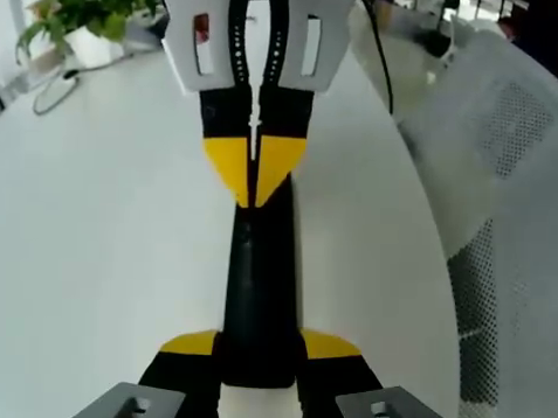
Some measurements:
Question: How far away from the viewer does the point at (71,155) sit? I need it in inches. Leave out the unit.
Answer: 8.4

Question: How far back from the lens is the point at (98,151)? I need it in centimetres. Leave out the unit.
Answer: 21.5

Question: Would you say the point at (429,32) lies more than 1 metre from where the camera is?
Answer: yes

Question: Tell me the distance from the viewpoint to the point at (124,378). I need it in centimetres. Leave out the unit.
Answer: 9.8

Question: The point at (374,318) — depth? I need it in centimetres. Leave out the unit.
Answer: 12.7

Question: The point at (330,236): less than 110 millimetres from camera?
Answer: no

